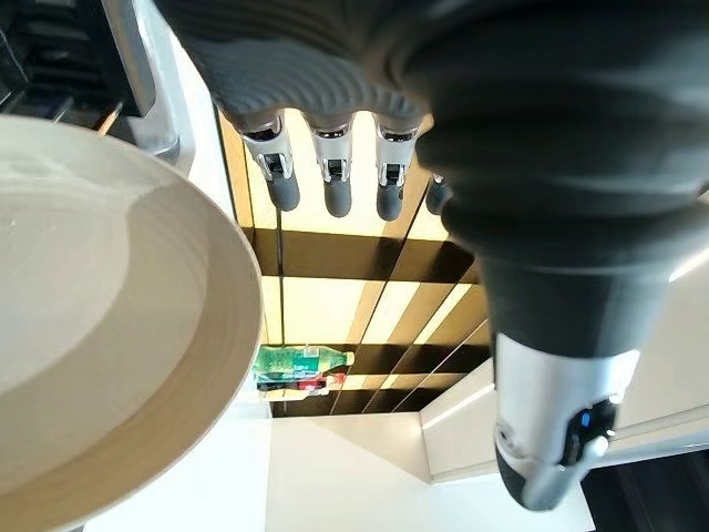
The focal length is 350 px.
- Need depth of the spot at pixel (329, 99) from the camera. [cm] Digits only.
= 8.6
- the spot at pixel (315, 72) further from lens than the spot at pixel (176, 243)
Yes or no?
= No
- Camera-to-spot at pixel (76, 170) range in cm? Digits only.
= 17.5
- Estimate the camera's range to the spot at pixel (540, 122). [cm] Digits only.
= 4.9
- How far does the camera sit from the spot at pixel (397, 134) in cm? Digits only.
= 14.3
